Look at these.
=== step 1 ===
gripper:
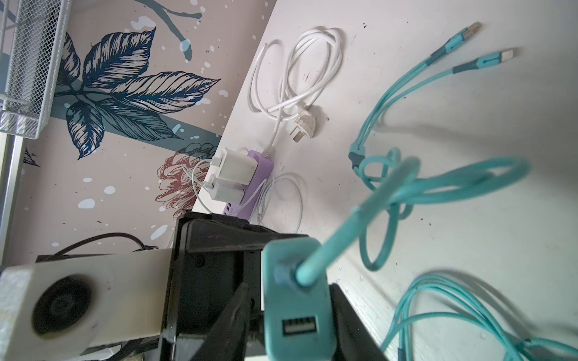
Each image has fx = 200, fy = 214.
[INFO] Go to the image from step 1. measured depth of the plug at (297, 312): 0.07 m
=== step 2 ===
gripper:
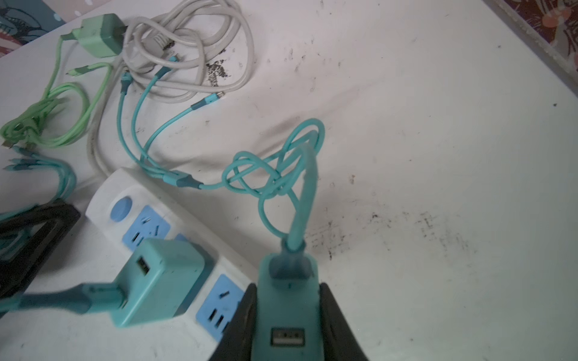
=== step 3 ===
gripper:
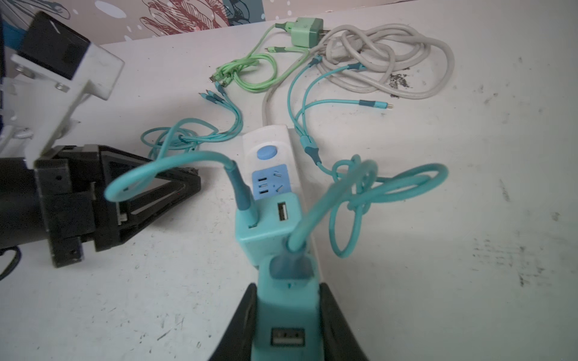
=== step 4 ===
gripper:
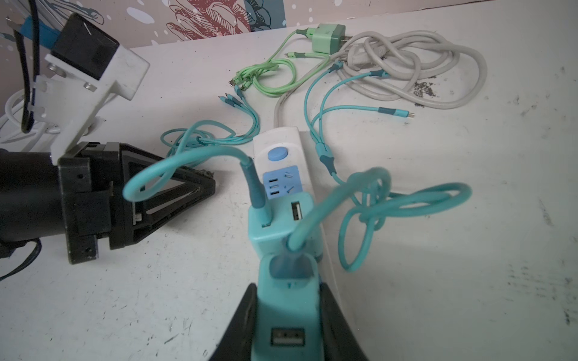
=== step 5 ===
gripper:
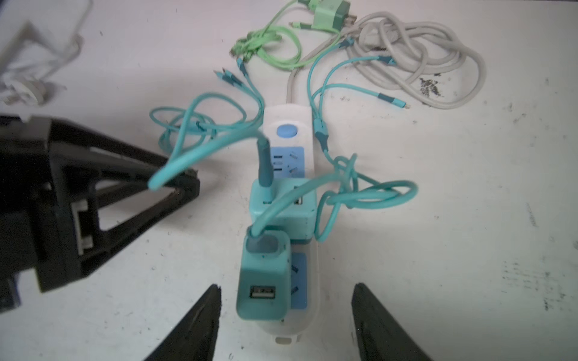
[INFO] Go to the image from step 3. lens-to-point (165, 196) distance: 0.19 m
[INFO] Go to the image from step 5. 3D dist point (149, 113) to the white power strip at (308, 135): 0.21 m
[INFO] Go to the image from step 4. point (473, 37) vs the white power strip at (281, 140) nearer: the white power strip at (281, 140)
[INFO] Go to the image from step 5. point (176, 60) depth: 0.31 m
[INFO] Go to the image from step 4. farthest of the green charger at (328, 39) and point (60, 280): the green charger at (328, 39)
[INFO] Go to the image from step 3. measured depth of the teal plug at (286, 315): 0.07 m
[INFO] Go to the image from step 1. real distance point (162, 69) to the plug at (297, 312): 0.59 m
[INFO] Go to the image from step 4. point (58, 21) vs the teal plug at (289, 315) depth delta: 0.48 m
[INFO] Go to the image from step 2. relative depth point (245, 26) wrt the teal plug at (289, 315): 0.16 m
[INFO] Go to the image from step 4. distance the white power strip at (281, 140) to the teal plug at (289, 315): 0.16 m
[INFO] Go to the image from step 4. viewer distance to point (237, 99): 0.32 m
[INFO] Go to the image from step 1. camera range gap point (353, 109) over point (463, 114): 0.09 m
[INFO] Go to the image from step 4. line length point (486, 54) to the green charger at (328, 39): 0.21 m
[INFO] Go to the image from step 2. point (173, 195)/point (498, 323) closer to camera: point (498, 323)
